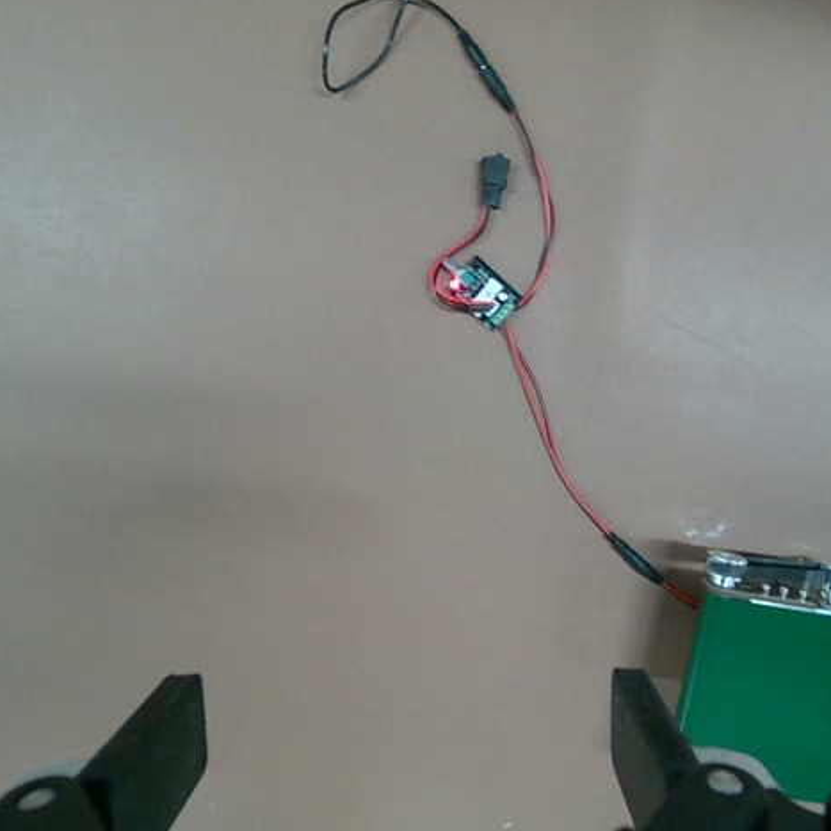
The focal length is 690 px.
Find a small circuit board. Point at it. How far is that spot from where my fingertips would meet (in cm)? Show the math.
Where the fingertips would meet: pixel (412, 686), depth: about 16.4 cm
Small circuit board: pixel (476, 283), depth: about 52.8 cm
Forward = object depth - fingertip depth = 52.8 - 16.4 = 36.4 cm
Right of the fingertips: about 2.6 cm
Down from the fingertips: about -17.1 cm
Total distance = sqrt(forward^2 + right^2 + down^2) = sqrt(36.4^2 + 2.6^2 + (-17.1)^2) = 40.3 cm
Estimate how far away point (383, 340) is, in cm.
53.9
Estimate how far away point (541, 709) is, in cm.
57.8
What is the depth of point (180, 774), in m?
0.136
